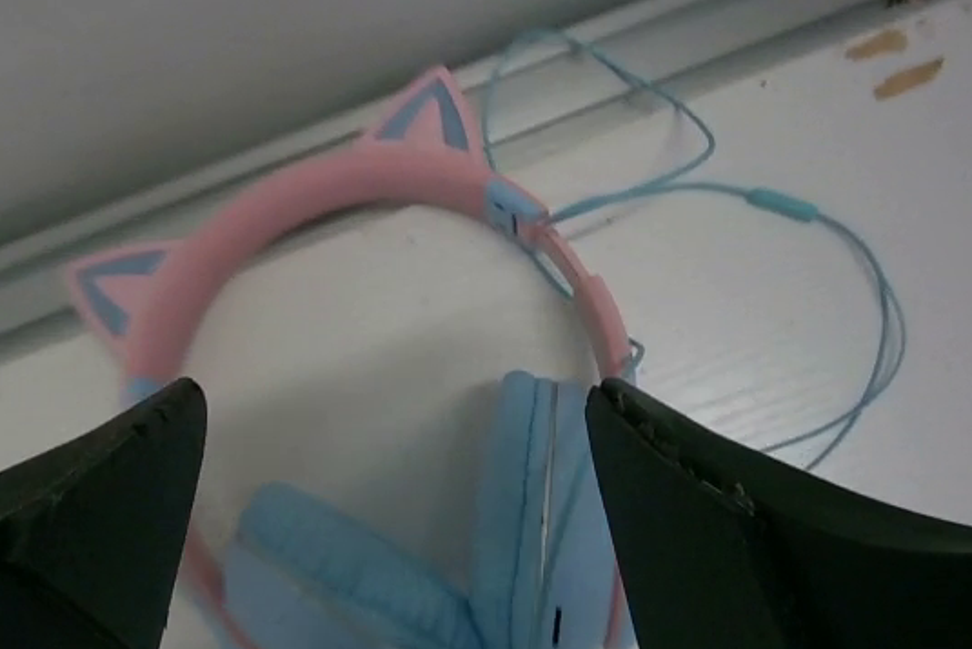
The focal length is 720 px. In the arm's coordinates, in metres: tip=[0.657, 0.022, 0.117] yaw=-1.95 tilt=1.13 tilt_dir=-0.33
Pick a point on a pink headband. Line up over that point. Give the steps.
Pink headband: at (422, 157)
Spot straight below the gripper: (433, 438)
Offset right in the image ≈ -0.001 m
Offset up in the image ≈ 0.107 m
Image right, in the arm's axes = (cos(yaw), sin(yaw)) = (cos(-1.95), sin(-1.95)) = (-0.370, -0.929)
Image up, in the arm's axes = (-sin(yaw), cos(yaw)) = (0.929, -0.370)
Move = offset right × image right + offset up × image up = -0.001 × (-0.370, -0.929) + 0.107 × (0.929, -0.370) = (0.100, -0.039) m
Goal = tip + move = (0.657, 0.022) + (0.100, -0.039) = (0.757, -0.017) m
Length of the move = √(0.100² + (-0.039)²) = 0.107 m
Lined up already (within 0.02 m)? 0.107 ≥ 0.02, so no
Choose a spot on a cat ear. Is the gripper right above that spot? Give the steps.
Cat ear: at (108, 284)
Spot straight below the gripper: (433, 438)
Offset right in the image ≈ -0.132 m
Offset up in the image ≈ 0.064 m
Image right, in the arm's axes = (cos(yaw), sin(yaw)) = (cos(-1.95), sin(-1.95)) = (-0.370, -0.929)
Image up, in the arm's axes = (-sin(yaw), cos(yaw)) = (0.929, -0.370)
Move = offset right × image right + offset up × image up = -0.132 × (-0.370, -0.929) + 0.064 × (0.929, -0.370) = (0.108, 0.099) m
Goal = tip + move = (0.657, 0.022) + (0.108, 0.099) = (0.765, 0.121) m
Length of the move = √(0.108² + 0.099²) = 0.147 m
Lined up (within 0.02 m)? 0.147 ≥ 0.02, so no
